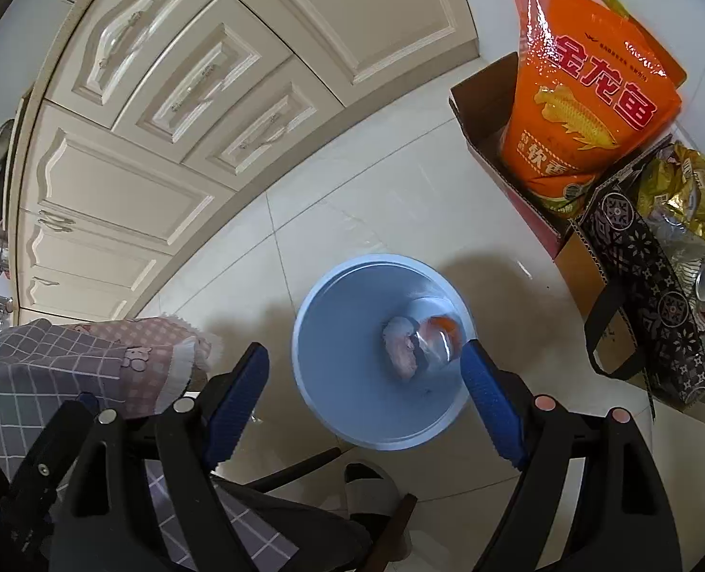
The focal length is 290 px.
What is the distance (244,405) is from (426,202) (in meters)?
0.616

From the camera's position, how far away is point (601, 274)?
0.221 meters

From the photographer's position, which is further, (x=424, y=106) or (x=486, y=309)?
(x=424, y=106)

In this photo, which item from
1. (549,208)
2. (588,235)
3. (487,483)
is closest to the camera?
(588,235)

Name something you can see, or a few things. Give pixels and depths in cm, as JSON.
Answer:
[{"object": "crumpled pale wrapper", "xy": [401, 350], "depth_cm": 55.2}, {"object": "crushed orange can", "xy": [437, 338], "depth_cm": 51.7}, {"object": "orange bag", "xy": [588, 97], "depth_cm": 22.6}]

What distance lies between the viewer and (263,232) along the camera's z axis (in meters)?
0.858

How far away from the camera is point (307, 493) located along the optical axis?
26.05 inches

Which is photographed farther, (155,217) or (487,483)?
(155,217)

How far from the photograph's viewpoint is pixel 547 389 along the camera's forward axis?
45.4cm

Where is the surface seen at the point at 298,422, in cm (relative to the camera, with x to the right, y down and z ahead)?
(-14.2, 35.7, 70.4)

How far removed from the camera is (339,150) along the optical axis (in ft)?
2.510

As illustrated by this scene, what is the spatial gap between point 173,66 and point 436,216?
0.662m

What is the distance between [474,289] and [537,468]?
545 millimetres

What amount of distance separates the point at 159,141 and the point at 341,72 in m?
0.472

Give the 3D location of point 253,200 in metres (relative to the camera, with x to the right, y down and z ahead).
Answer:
(-0.327, -0.275, 0.903)

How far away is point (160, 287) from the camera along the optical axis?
3.777 ft

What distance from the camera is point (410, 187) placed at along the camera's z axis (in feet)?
2.137

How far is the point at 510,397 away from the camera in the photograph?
7.6cm
